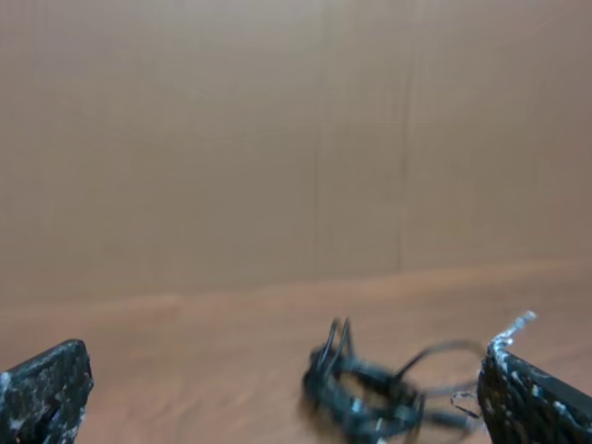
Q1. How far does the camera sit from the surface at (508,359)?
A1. around 8.6 cm

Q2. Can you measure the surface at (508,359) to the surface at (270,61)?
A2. around 55.7 cm

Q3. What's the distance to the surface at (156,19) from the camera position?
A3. around 53.1 cm

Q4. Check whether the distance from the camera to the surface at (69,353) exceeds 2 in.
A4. yes

